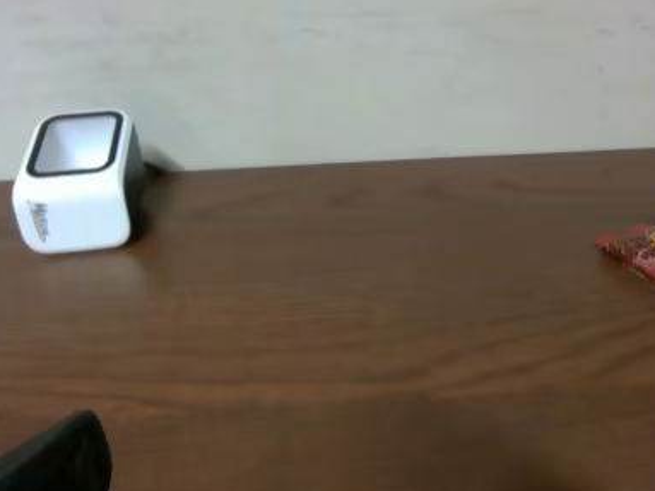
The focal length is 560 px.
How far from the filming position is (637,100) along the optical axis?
1.874ft

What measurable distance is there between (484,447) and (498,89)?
15.87 inches

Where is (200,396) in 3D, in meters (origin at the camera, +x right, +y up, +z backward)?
(-0.074, -0.089, -0.337)

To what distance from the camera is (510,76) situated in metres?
0.562

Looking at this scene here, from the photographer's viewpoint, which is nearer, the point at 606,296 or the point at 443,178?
the point at 606,296

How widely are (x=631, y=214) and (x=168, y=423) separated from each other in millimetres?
417

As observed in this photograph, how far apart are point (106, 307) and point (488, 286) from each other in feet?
0.926

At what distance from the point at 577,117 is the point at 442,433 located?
428 mm

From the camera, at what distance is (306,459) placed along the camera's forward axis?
0.956 feet

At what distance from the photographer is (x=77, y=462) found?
0.299 feet

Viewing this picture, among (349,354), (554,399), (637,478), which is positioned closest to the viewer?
(637,478)

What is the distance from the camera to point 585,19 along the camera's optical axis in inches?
20.92

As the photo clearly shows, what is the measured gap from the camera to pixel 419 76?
22.22 inches

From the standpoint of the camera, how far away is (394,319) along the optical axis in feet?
1.257

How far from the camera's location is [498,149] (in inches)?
23.77

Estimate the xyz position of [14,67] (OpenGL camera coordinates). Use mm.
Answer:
(-309, 177, -572)

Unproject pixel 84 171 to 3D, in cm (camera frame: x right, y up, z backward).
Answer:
(-19.8, 6.0, -47.0)

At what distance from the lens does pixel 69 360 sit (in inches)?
14.73

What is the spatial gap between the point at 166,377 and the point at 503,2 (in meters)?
0.452

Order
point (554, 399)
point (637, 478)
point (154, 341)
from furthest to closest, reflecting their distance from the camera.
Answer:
point (154, 341)
point (554, 399)
point (637, 478)

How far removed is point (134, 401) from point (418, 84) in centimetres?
40.4

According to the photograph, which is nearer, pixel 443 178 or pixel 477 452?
pixel 477 452

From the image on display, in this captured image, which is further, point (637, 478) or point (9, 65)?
point (9, 65)
